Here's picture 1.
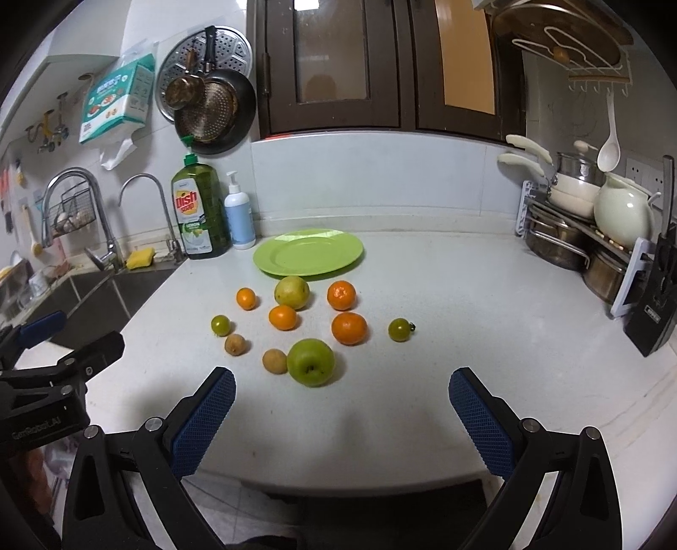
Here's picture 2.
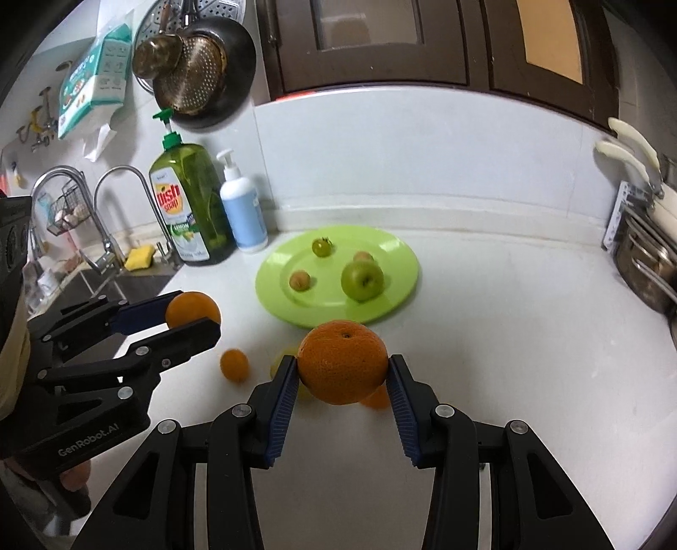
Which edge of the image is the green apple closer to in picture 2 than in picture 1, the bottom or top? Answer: top
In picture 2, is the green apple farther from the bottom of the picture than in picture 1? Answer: yes
